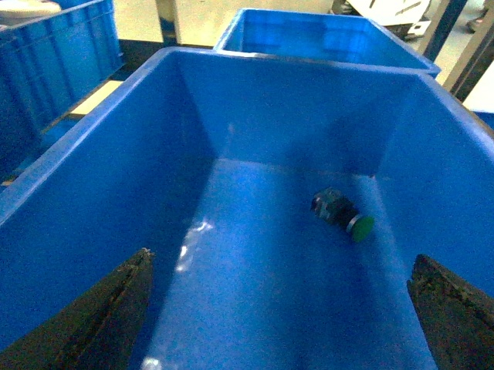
[INFO] fingertip-to-green button lateral offset (millimetres): 104 right
[INFO] forward reach from the gripper tips to the green button (millimetres): 249
